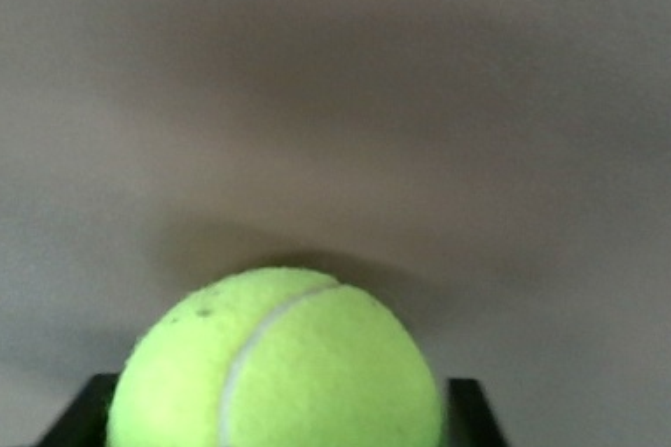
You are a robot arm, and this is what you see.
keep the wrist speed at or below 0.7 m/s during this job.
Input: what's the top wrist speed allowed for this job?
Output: 0.7 m/s
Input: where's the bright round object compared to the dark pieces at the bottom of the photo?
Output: the tennis ball is between the two black gripper jaws.
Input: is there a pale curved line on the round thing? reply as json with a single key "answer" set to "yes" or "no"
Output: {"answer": "yes"}
Input: Looking at this frame, how far are the fingertips from the tennis ball at (275, 419) (cm)?
Output: 5.5
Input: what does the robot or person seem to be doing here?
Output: it looks like they're grasping a tennis ball or getting ready to pick it up.
